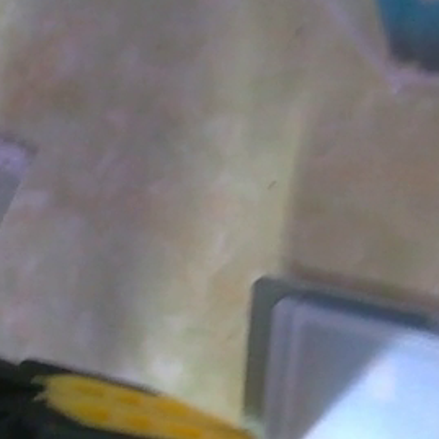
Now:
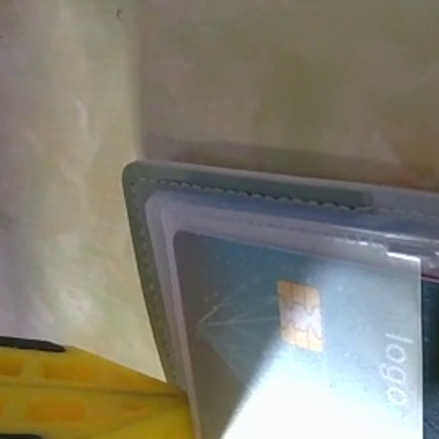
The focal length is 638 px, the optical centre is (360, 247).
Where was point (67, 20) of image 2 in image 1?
[227, 179]
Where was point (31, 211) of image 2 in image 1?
[147, 295]
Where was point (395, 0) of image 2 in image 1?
out of view
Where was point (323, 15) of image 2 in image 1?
[418, 217]
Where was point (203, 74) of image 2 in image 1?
[328, 232]
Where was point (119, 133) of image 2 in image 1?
[250, 255]
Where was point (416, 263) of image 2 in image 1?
out of view
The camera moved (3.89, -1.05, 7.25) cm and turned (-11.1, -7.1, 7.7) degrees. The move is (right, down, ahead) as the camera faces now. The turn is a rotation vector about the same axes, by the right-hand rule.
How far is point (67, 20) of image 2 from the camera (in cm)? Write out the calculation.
Same point in image 1: (227, 179)
Lens distortion: small
Corrected for the turn = (227, 179) rotated by (11.1, 7.1, -7.7) degrees = (288, 66)
Parallax in x = 288 - 67 = 221 px
Pixels from centre = 288 - 360 = -72 px
Depth = (focal length · move right - pixels from centre · move ahead) / parallax = (638 · 3.89 - (-72) · 7.25) / 221 = (2481.82 - (-522)) / 221 = 3003.82 / 221 = 13.6 cm
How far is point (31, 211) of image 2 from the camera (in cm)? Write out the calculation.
Same point in image 1: (147, 295)
Lens distortion: small
Corrected for the turn = (147, 295) rotated by (11.1, 7.1, -7.7) degrees = (232, 194)
Parallax in x = 232 - 31 = 201 px
Pixels from centre = 232 - 360 = -128 px
Depth = (focal length · move right - pixels from centre · move ahead) / parallax = (638 · 3.89 - (-128) · 7.25) / 201 = (2481.82 - (-928)) / 201 = 3409.82 / 201 = 17.0 cm
